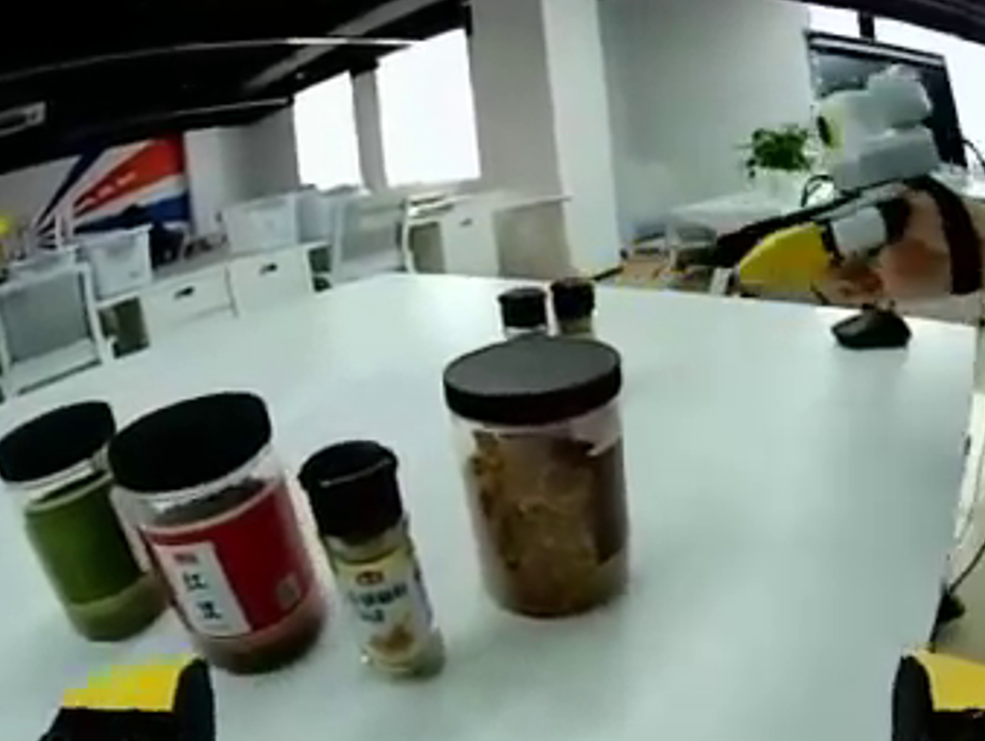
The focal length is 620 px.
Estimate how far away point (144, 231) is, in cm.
196.5
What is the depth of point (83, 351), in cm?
182.4
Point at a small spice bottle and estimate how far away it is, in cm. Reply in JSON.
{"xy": [351, 485], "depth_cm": 22.3}
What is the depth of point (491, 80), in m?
4.331
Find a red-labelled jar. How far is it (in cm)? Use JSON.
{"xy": [202, 491], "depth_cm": 22.6}
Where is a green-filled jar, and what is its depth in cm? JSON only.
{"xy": [53, 471], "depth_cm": 23.9}
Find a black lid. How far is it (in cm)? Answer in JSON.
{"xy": [534, 377], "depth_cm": 27.2}
